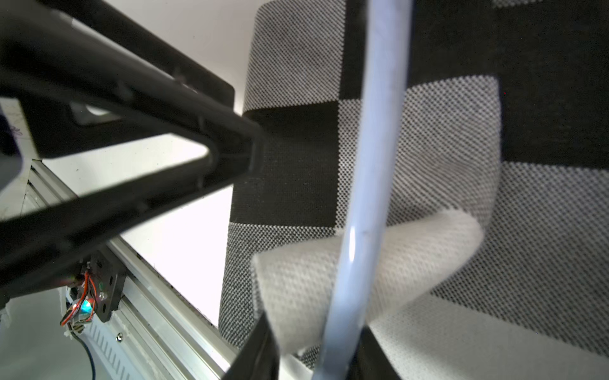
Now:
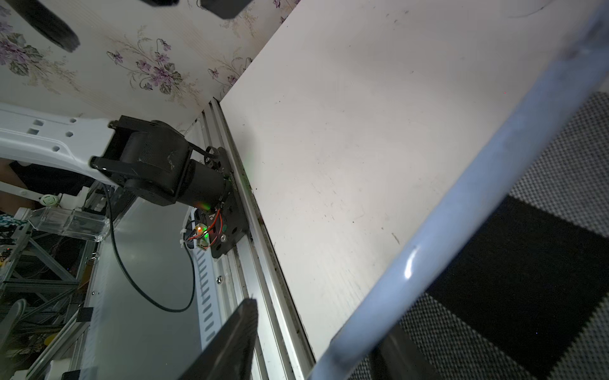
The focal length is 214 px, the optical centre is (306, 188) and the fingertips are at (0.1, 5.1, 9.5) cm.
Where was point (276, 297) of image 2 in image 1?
[183, 318]
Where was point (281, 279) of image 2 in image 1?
[178, 295]
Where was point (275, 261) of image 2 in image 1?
[165, 281]
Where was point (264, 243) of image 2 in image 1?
[149, 273]
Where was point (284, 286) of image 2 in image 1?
[184, 300]
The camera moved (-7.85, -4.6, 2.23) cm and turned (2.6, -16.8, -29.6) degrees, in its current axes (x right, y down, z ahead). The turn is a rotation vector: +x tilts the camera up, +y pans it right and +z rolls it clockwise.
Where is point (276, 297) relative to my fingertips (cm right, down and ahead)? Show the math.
Same point in image 1: (183, 318)
Lens distortion: small
Without the rotation = (183, 318) rotated by (-2.6, 16.8, 29.6) degrees = (210, 257)
Parallax in x = 210 − 276 = -66 px
Pixels from centre = 210 − 306 = -96 px
Depth = (focal length × move right − pixels from centre × move ahead) / parallax = (214 × (-7.85) − (-96) × 2.23) / (-66) = (-1679.9 − (-214.08)) / (-66) = -1465.82 / (-66) = 22.2 cm
Right of the camera ≈ -3.1 cm
Down from the camera ≈ 10.6 cm
Offset = (right, down, depth) − fingertips = (-3.1, 10.6, 22.2) − (0.1, 5.1, 9.5) = (-3.2, 5.5, 12.7) cm
Is that point where the fingertips would close? no
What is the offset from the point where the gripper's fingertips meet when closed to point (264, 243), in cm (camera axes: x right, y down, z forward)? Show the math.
Same point in image 1: (149, 273)
Lens distortion: small
Without the rotation = (149, 273) rotated by (-2.6, 16.8, 29.6) degrees = (208, 208)
Parallax in x = 208 − 264 = -56 px
Pixels from centre = 208 − 306 = -98 px
Depth = (focal length × move right − pixels from centre × move ahead) / parallax = (214 × (-7.85) − (-98) × 2.23) / (-56) = (-1679.9 − (-218.54)) / (-56) = -1461.36 / (-56) = 26.1 cm
Right of the camera ≈ -5.2 cm
Down from the camera ≈ 6.2 cm
Offset = (right, down, depth) − fingertips = (-5.2, 6.2, 26.1) − (0.1, 5.1, 9.5) = (-5.3, 1.1, 16.6) cm
Is that point where the fingertips would close? no
